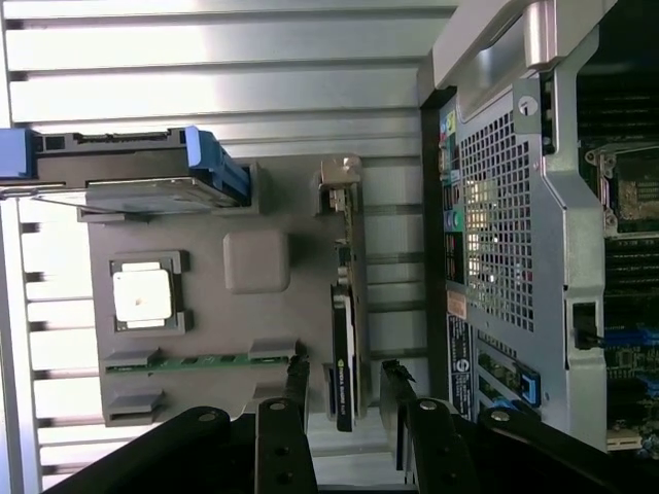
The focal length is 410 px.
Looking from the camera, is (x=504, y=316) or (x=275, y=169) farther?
(x=275, y=169)

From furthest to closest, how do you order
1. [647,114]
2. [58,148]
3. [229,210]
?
[647,114]
[229,210]
[58,148]

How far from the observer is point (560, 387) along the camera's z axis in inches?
6.79

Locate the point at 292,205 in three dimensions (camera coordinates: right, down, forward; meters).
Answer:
(-0.028, -0.037, 0.323)

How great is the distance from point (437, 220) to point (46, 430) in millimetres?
361

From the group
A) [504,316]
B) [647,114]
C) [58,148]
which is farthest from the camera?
[647,114]

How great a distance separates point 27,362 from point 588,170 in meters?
0.475

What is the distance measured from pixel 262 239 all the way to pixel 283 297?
0.148 metres

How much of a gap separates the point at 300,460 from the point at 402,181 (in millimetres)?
279

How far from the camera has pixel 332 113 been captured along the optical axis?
0.327m

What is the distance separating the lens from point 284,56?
0.324 meters

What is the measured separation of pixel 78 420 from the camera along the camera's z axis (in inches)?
13.03

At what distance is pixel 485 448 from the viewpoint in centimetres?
9.7

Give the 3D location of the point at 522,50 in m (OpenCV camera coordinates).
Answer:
(0.087, -0.091, 0.181)

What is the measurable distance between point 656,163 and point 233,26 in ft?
1.159

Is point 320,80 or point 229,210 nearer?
point 229,210

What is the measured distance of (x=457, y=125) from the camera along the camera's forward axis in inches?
10.96

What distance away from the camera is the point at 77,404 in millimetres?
330

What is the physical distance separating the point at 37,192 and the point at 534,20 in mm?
230

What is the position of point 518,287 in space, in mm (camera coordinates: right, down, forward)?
(97, 18, 207)

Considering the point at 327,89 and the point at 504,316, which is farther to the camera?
the point at 327,89

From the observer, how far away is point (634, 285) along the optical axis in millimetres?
320

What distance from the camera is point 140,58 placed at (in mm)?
322
